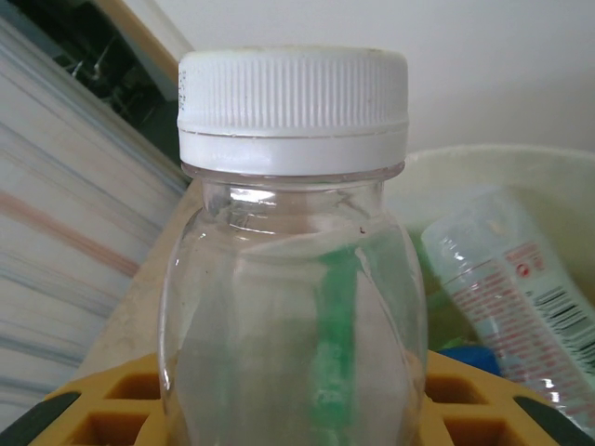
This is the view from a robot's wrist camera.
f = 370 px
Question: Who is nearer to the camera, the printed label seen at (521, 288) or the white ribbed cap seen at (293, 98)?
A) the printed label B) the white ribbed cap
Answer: B

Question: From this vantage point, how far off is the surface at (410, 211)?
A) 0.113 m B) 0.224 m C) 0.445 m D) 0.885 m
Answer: B

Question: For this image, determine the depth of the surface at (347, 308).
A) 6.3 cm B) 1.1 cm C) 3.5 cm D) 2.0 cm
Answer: A

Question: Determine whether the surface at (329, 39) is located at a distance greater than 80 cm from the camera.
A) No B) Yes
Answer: A

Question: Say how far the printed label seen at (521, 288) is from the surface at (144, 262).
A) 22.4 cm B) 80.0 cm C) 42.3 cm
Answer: B

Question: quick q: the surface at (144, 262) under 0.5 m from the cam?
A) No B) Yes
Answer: A

